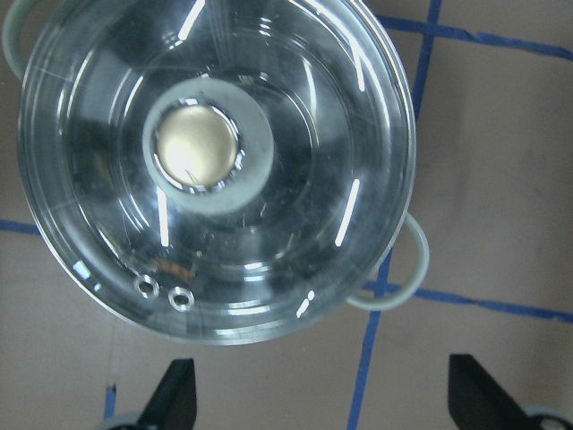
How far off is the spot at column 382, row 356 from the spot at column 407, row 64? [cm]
Roughly 27.8cm
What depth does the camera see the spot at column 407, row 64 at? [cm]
Roughly 37.5cm
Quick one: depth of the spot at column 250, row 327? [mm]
Roughly 271mm
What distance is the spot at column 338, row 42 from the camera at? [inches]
Roughly 10.7in
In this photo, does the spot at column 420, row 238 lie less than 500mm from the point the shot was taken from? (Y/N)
Y
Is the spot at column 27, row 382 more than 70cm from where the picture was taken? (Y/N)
N
